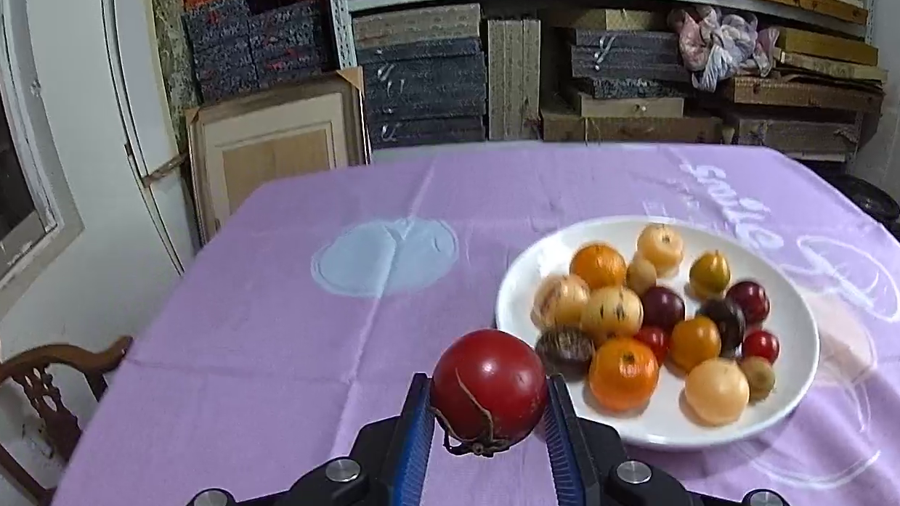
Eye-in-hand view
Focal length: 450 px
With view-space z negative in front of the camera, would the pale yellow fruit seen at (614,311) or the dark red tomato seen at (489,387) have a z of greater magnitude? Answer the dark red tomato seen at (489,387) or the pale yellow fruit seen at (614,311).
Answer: the pale yellow fruit
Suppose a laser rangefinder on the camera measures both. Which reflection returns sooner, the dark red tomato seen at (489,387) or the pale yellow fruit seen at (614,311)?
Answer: the dark red tomato
